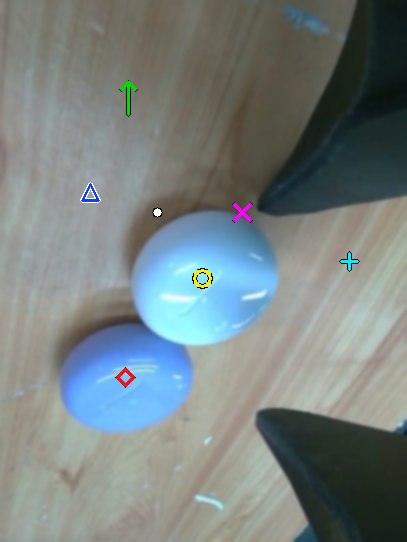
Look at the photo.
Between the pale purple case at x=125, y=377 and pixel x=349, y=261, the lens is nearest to the pale purple case at x=125, y=377.
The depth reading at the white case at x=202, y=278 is fourteen centimetres.
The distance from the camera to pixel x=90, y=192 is thirteen centimetres.
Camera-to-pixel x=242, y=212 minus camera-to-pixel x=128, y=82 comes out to three centimetres.
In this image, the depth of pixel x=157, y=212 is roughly fourteen centimetres.
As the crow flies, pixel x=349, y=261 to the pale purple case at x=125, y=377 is ten centimetres.
